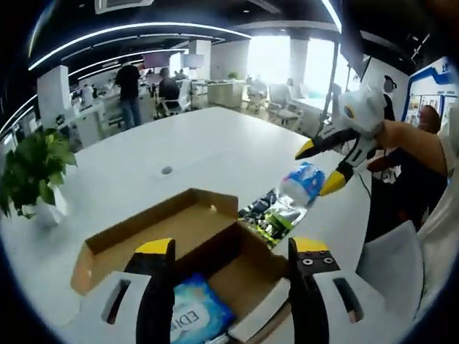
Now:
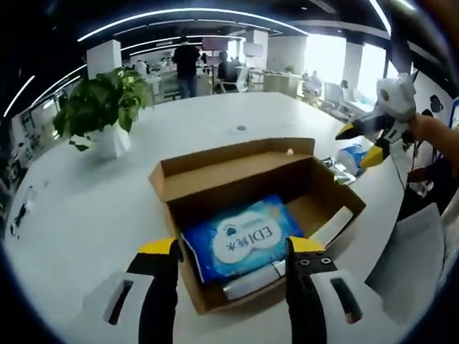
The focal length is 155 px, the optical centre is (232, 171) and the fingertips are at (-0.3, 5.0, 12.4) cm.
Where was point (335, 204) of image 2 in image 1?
[273, 274]
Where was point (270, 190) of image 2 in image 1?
[192, 269]
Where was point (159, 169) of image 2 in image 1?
[85, 252]
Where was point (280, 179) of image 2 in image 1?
[202, 254]
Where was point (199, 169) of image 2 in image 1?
[123, 243]
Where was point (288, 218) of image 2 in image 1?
[214, 297]
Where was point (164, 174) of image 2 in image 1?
[93, 252]
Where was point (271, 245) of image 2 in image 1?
[200, 327]
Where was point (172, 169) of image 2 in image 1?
[98, 246]
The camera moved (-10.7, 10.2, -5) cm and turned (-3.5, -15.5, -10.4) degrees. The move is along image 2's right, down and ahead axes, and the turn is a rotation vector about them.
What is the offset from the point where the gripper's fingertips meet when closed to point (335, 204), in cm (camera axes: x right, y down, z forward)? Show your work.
In image 1: (273, 274)
Lens distortion: too large to triangulate
Depth ~ 25.3 cm
Right of the camera ~ 20.5 cm
Down from the camera ~ 6.7 cm
Offset = (right, down, depth) - fingertips = (20.5, 6.7, 25.3) - (-0.3, 5.0, 12.4) = (20.8, 1.7, 12.9) cm
Between the fingers? no
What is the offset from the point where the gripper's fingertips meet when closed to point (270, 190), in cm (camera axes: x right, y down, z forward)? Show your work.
In image 1: (192, 269)
Lens distortion: too large to triangulate
Depth ~ 28.0 cm
Right of the camera ~ 7.2 cm
Down from the camera ~ 3.6 cm
Offset = (right, down, depth) - fingertips = (7.2, 3.6, 28.0) - (-0.3, 5.0, 12.4) = (7.5, -1.4, 15.6) cm
Between the fingers? no
